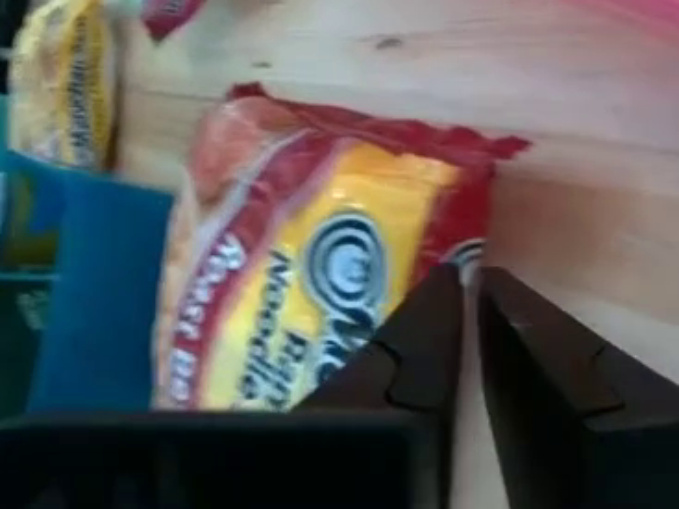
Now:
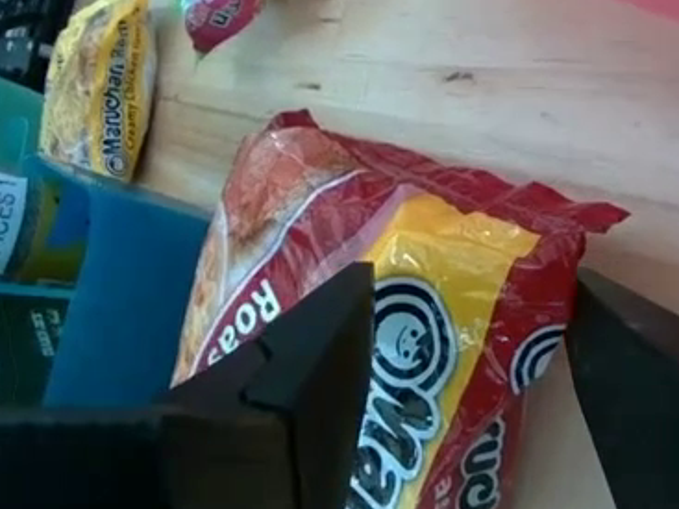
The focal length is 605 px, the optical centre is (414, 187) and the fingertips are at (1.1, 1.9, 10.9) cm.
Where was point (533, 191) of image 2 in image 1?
[456, 133]
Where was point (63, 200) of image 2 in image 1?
[38, 191]
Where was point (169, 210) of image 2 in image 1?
[137, 188]
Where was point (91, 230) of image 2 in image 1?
[66, 215]
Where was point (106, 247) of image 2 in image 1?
[81, 229]
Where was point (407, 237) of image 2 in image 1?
[349, 180]
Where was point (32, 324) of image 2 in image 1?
[20, 304]
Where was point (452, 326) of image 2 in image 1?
[389, 249]
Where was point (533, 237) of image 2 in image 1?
[454, 169]
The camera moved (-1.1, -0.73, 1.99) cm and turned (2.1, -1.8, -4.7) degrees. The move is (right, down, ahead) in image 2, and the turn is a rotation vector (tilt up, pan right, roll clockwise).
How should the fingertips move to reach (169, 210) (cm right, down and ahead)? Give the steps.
Same point in image 1: (137, 188)
Lens distortion: small
Corrected for the turn = (137, 188) rotated by (-2.1, 1.8, 4.7) degrees = (160, 188)
Parallax in y = 188 − 210 = -22 px
Pixels from centre = 188 − 187 = 1 px
Depth = (focal length × move down − pixels from centre × move ahead) ÷ parallax = (605 × (-0.73) − 1 × 1.99) ÷ (-22) = (-441.65 − 1.99) ÷ (-22) = -443.64 ÷ (-22) = 20.2 cm
Right of the camera = (x − centre x) × depth ÷ focal length = (169 − 414) × 20.2 ÷ 605 = -8.2 cm
Down from the camera = (y − centre y) × depth ÷ focal length = (210 − 187) × 20.2 ÷ 605 = 0.8 cm
From the fingertips = (right, down, depth) − fingertips = (-8.2, 0.8, 20.2) − (1.1, 1.9, 10.9) = (-9.3, -1.1, 9.3) cm
Is that point where the fingertips would close? no
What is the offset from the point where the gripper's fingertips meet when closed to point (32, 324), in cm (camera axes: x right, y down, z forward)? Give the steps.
Same point in image 1: (20, 304)
Lens distortion: small
Corrected for the turn = (20, 304) rotated by (-2.1, 1.8, 4.7) degrees = (35, 293)
Parallax in y = 293 − 324 = -31 px
Pixels from centre = 293 − 187 = 106 px
Depth = (focal length × move down − pixels from centre × move ahead) ÷ parallax = (605 × (-0.73) − 106 × 1.99) ÷ (-31) = (-441.65 − 210.94) ÷ (-31) = -652.59 ÷ (-31) = 21.1 cm
Right of the camera ≈ -13.5 cm
Down from the camera ≈ 4.8 cm
From the fingertips = (right, down, depth) − fingertips = (-13.5, 4.8, 21.1) − (1.1, 1.9, 10.9) = (-14.6, 2.9, 10.2) cm
Is that point where the fingertips would close? no
